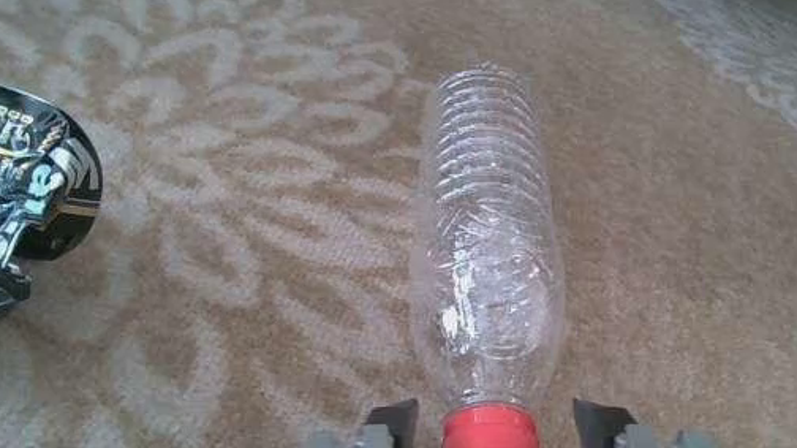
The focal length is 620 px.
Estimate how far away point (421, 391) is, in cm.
24.3
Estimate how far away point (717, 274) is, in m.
0.367
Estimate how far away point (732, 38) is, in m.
0.713
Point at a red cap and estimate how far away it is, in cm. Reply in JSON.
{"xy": [489, 442], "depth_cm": 18.6}
